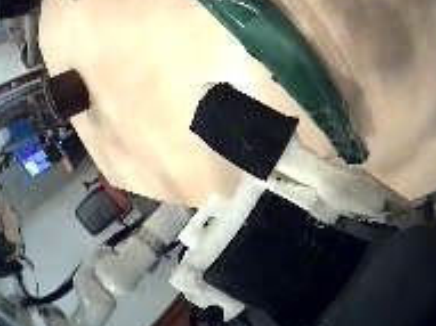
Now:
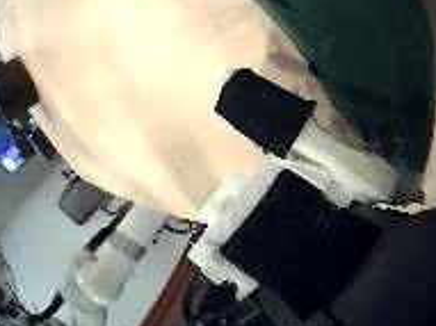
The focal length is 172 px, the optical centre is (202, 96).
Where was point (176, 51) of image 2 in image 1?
[218, 75]
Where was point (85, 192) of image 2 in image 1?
[105, 203]
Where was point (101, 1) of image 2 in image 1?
[173, 44]
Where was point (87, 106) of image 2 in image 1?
[146, 110]
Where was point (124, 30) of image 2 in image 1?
[187, 63]
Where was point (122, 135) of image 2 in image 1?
[171, 131]
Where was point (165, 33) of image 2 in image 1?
[212, 66]
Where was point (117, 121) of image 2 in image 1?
[170, 121]
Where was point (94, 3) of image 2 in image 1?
[168, 45]
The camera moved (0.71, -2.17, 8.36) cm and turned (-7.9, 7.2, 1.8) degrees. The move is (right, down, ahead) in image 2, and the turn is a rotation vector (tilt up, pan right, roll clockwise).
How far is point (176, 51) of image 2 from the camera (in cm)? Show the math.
Match in image 1: (218, 75)
Lens distortion: small
Without the rotation = (218, 75) rotated by (7.9, -7.2, -1.8) degrees = (195, 50)
Disparity in x = 195 − 176 = 19 px
Pixels from centre = 195 − 202 = -7 px
Depth = (focal length × move right − pixels from centre × move ahead) / disparity = (172 × 0.71 − (-7) × 8.36) / 19 = (122.12 − (-58.52)) / 19 = 180.64 / 19 = 9.5 cm
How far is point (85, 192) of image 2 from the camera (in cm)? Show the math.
Match in image 1: (105, 203)
Lens distortion: too large to triangulate
Depth ≈ 160.5 cm
